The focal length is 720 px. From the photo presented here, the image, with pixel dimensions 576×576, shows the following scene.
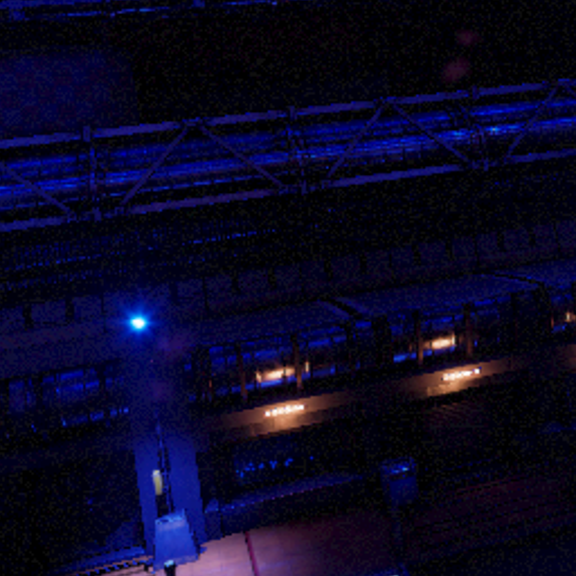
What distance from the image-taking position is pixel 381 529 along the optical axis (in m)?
18.5

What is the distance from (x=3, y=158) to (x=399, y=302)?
35.7 feet

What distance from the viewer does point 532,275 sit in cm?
1711

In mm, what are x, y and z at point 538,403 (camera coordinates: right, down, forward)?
(7480, 3264, 21442)

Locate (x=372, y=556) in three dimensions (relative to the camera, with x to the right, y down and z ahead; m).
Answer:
(2.01, 5.93, 17.26)

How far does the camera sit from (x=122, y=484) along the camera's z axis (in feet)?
65.3

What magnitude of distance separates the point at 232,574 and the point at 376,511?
13.6 ft

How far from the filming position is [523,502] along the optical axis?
1860 centimetres

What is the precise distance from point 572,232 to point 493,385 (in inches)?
199

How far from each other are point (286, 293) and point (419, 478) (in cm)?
633

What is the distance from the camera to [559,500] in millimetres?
17536

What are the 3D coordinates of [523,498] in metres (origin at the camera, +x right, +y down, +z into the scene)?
(5.59, 4.79, 17.39)

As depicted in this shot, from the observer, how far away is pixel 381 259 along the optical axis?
1992cm

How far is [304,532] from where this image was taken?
1920 centimetres

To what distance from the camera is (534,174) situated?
20590 millimetres

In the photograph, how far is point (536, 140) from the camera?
19.0 meters
